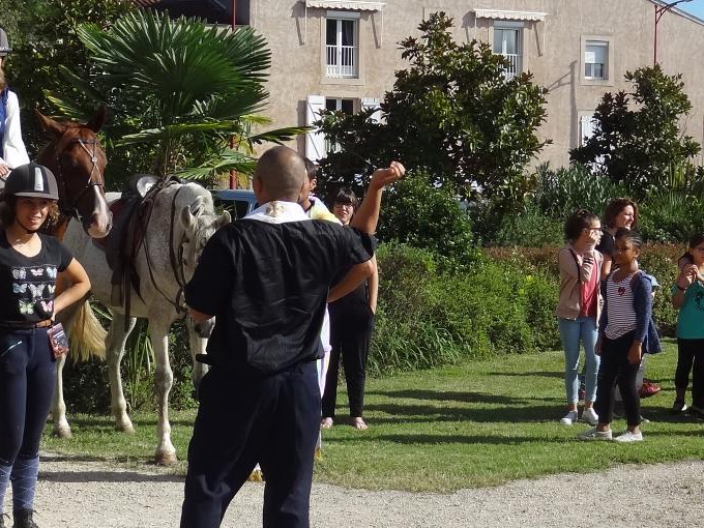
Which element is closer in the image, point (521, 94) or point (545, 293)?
point (545, 293)

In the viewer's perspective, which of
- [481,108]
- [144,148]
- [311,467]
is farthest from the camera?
[481,108]

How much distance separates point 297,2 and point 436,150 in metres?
19.0

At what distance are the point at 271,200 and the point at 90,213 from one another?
3.54 m

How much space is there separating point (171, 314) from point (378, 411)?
10.6 feet

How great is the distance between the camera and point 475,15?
4336cm

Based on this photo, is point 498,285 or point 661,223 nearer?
point 498,285

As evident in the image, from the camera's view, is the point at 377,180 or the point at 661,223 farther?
the point at 661,223

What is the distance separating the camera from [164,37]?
11977 millimetres

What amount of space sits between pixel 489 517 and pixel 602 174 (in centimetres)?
2525

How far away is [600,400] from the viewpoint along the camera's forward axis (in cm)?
1054

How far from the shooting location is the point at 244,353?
4.94 metres

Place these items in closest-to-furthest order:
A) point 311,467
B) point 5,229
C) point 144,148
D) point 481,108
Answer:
point 311,467, point 5,229, point 144,148, point 481,108

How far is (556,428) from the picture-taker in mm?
10951

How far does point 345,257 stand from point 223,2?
3918 cm

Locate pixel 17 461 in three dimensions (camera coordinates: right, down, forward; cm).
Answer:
(-175, 103, 635)

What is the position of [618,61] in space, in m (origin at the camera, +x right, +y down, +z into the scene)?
(10.23, -7.77, 45.41)

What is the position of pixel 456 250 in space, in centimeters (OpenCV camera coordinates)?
(162, -22, 1852)

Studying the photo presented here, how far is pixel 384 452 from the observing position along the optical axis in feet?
31.2

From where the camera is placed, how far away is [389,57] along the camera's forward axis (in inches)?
1688

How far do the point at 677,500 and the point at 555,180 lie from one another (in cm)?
2218

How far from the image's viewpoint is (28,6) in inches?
1536

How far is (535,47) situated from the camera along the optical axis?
4443 centimetres
